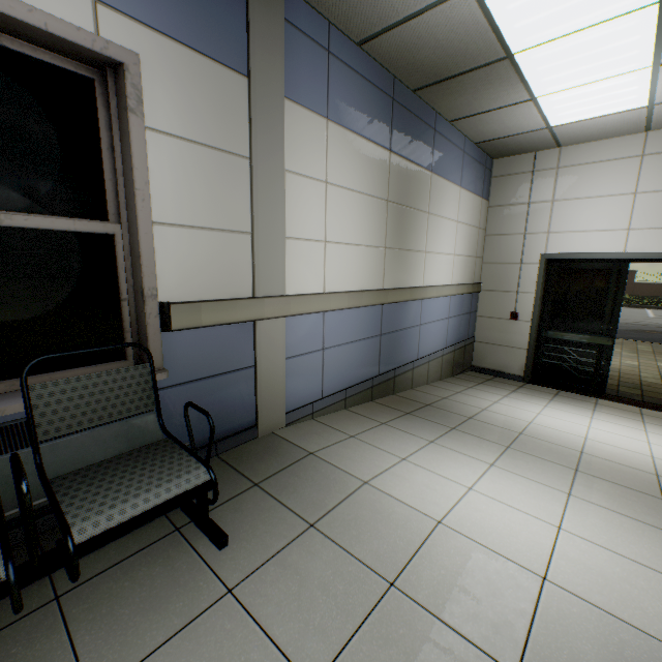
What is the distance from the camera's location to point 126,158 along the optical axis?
70.8 inches

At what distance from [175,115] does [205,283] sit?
3.21ft

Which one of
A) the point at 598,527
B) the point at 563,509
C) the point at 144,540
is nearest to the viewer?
the point at 144,540

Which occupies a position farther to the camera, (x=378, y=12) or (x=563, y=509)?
(x=378, y=12)

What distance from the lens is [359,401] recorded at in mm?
3746

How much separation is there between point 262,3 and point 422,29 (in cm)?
134

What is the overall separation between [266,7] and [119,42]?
1084 mm

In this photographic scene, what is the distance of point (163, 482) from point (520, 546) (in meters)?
1.78

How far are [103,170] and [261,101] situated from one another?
1125 millimetres

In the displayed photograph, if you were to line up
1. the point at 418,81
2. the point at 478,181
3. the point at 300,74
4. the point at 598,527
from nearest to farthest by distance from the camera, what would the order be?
the point at 598,527, the point at 300,74, the point at 418,81, the point at 478,181

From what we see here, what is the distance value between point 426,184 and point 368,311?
6.31 ft

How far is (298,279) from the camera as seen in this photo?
2.81m

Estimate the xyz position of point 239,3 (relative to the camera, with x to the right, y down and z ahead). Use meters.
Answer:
(-0.58, -2.07, 2.10)

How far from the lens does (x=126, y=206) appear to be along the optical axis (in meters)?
1.87

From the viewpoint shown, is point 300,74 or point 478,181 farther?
point 478,181

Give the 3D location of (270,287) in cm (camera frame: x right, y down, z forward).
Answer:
(-47, -34, 256)

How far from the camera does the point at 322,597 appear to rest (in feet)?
4.62

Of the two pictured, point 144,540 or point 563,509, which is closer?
point 144,540

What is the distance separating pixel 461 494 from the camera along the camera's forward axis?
2.13 meters

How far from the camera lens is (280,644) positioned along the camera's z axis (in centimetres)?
123

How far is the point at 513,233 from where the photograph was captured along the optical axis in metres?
5.80

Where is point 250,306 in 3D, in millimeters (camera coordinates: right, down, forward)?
(-587, -178, 2426)

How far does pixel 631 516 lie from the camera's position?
6.84 ft
